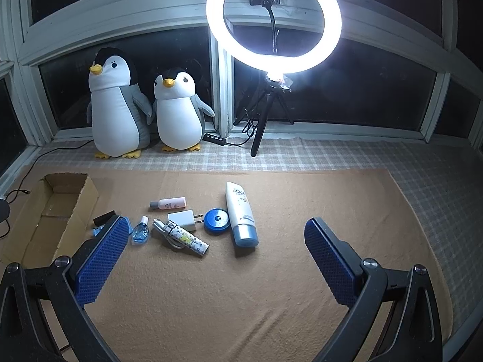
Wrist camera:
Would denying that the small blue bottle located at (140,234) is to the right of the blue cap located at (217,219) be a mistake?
no
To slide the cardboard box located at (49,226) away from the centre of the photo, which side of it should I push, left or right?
right
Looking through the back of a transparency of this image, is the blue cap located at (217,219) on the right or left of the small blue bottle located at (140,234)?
left
